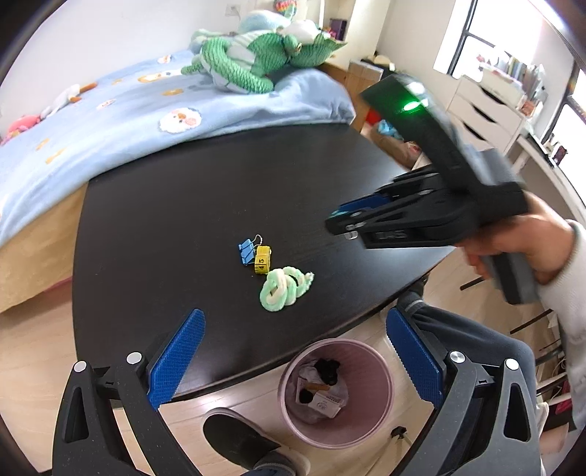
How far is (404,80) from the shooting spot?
0.087m

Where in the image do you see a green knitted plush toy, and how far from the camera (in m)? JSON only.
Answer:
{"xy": [256, 62], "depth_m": 0.383}

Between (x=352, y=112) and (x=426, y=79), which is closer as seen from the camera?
(x=352, y=112)

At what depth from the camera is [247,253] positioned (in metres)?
0.236

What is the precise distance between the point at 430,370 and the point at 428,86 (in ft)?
6.123

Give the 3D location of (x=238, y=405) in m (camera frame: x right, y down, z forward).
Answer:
(-0.141, 0.388, 0.441)

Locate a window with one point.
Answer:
(494,33)

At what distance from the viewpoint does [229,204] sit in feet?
0.918

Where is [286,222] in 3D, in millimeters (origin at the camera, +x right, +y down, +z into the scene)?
(-11, -31, 277)

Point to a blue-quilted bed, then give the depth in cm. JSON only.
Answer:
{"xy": [154, 121], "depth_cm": 32.0}

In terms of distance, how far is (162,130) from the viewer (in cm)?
32.0

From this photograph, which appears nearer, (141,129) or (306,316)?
(306,316)

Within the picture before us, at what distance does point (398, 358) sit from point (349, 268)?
49.7 cm

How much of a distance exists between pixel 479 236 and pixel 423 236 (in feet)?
0.128

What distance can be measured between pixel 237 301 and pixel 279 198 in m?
0.152

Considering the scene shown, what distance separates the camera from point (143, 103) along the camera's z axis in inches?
16.62

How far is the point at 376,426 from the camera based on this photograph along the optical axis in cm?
28.4

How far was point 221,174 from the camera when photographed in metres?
0.313

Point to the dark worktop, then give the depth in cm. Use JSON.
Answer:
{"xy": [205, 190], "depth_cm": 28.9}

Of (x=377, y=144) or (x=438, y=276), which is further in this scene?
(x=377, y=144)

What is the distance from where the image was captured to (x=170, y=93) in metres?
0.475
